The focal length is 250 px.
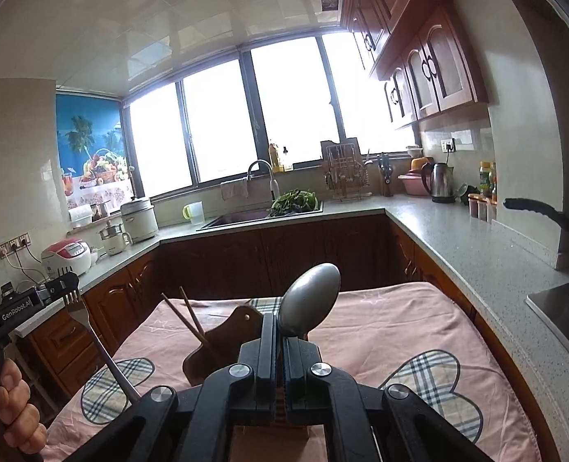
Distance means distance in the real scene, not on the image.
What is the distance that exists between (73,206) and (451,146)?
2.721m

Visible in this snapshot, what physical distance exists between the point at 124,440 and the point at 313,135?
213.1cm

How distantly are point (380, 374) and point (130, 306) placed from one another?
4.451 ft

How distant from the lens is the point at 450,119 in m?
1.082

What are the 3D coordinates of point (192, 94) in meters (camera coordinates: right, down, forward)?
(-0.839, -1.309, 2.022)

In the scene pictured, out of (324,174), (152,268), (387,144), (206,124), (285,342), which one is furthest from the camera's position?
(206,124)

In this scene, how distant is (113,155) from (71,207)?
733 millimetres

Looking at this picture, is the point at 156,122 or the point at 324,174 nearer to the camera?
the point at 324,174

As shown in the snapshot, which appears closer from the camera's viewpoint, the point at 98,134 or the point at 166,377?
the point at 166,377

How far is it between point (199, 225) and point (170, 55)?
5.144 ft

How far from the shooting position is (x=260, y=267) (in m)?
1.499

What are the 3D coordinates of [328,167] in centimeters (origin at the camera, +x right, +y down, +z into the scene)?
(29.7, -43.4, 165.3)

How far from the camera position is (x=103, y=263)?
123.7cm

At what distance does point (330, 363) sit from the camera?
39.5 cm

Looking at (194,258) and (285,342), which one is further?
(194,258)

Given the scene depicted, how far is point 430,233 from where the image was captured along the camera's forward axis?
78.1 cm

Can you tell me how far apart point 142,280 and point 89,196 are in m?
1.015

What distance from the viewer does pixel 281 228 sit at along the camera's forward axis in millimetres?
1413

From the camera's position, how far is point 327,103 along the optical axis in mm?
1896

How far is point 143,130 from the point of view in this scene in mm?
2156

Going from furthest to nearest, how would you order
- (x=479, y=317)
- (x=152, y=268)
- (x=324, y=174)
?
1. (x=324, y=174)
2. (x=152, y=268)
3. (x=479, y=317)

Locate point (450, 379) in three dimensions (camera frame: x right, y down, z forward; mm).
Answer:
(260, 219, 275)

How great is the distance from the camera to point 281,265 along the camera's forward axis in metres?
1.478
